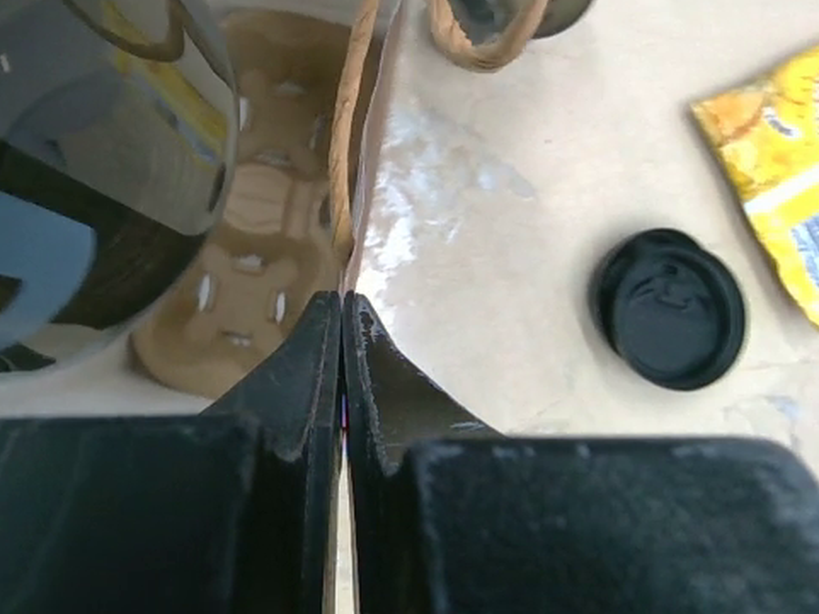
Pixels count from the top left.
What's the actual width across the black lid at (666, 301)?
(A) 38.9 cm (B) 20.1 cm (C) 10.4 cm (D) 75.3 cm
(C) 10.4 cm
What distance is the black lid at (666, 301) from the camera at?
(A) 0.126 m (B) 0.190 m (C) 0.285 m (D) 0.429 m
(D) 0.429 m
